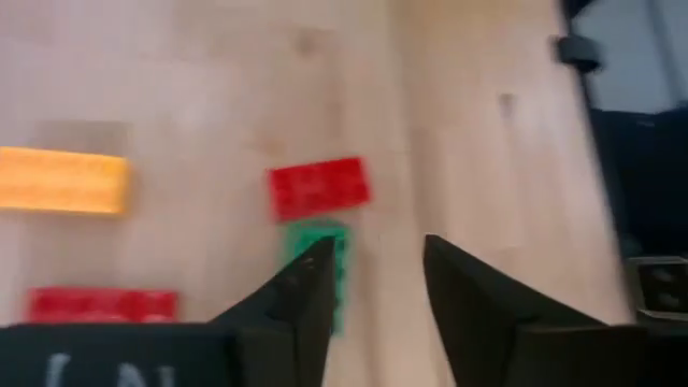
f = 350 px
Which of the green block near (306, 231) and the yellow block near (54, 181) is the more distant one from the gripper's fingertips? The yellow block.
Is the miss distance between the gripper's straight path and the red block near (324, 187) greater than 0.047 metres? Nope.
